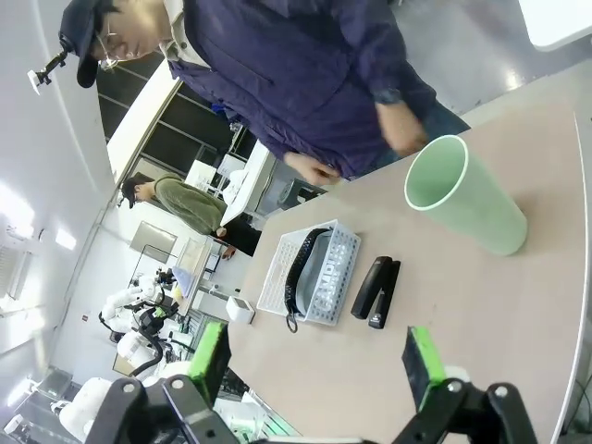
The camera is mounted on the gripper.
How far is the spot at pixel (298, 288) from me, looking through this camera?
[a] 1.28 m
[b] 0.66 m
b
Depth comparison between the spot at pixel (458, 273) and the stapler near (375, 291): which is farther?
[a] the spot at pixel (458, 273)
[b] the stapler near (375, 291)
b
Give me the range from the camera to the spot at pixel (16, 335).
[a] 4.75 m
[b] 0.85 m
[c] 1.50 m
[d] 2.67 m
d
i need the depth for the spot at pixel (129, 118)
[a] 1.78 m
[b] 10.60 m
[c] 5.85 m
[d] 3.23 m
c
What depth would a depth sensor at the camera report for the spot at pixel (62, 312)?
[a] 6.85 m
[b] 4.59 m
b
